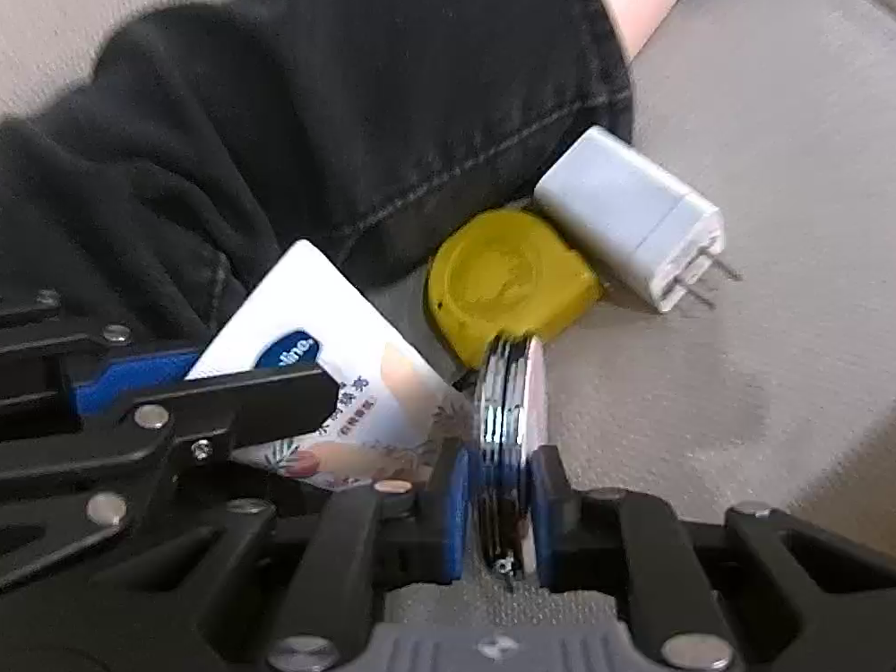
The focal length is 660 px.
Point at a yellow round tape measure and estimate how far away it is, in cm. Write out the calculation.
Location: (504, 280)
Edge pixels: (439, 339), (562, 239)
Size in the image = sqrt((562 - 439)^2 + (339 - 239)^2) = 159 px
True size ≈ 6.1 cm
Distance = focal length * true size / size in the image = 660 * 6.1 / 159 = 25.3 cm
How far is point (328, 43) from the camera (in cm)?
22.2
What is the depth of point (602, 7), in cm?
24.9
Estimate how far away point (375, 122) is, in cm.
23.3
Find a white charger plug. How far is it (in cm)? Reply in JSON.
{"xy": [634, 217], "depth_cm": 23.9}
